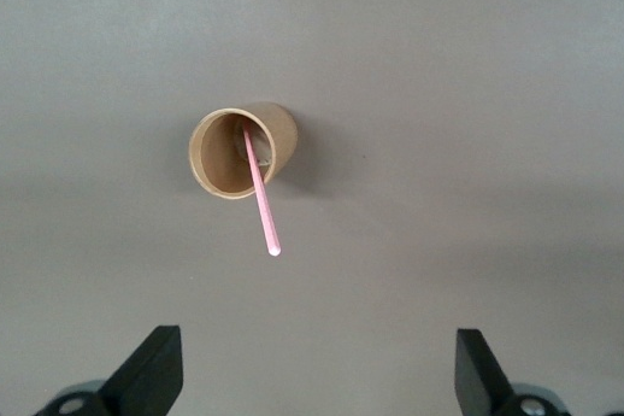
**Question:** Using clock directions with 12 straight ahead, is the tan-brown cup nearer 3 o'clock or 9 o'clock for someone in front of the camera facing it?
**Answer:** 3 o'clock.

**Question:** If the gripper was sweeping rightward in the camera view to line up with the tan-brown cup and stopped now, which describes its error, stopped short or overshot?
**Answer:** Overshot.

